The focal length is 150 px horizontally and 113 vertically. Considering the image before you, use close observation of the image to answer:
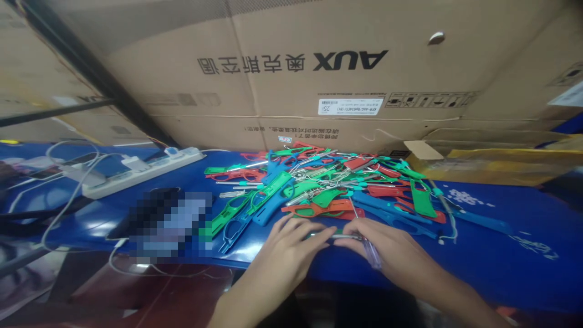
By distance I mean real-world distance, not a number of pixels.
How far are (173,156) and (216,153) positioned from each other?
0.131 meters

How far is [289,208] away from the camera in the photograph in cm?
30.8

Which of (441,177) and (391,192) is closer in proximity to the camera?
(391,192)

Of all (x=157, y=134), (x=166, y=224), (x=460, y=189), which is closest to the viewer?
(x=166, y=224)

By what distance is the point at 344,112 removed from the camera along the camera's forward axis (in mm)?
367

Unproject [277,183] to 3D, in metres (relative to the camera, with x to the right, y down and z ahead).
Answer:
(-0.045, 0.063, 0.359)

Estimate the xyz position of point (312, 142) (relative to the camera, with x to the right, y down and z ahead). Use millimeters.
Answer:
(50, -91, 463)

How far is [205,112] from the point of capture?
1.397 feet

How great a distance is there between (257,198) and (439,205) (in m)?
0.418

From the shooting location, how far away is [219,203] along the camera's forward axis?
0.365m

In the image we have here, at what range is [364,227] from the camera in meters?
0.202

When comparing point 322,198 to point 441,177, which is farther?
point 441,177

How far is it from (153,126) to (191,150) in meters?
0.180

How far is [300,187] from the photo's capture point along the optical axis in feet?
1.149

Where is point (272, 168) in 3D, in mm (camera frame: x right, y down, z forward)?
(-65, 17, 402)

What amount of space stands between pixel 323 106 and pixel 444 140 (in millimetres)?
354

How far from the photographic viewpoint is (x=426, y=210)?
308 millimetres

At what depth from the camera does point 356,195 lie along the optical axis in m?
0.345

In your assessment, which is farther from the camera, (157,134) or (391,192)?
(157,134)

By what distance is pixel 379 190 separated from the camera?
1.160 feet

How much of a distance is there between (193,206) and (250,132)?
0.310m

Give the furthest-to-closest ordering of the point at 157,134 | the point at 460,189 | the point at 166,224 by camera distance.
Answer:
the point at 157,134 → the point at 460,189 → the point at 166,224

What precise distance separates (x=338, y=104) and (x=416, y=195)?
33.5 cm
